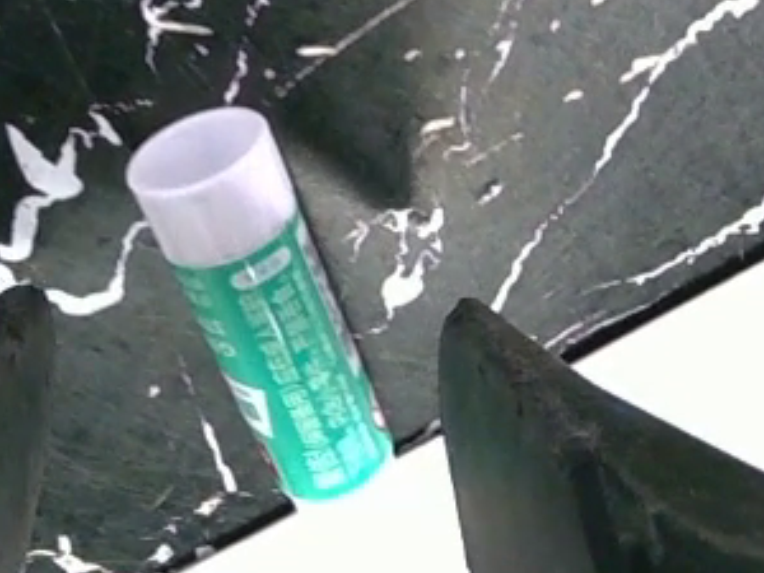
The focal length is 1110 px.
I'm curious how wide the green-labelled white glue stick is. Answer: 0.018 m
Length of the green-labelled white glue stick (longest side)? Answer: 0.061 m
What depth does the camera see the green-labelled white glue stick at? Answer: 0.141 m
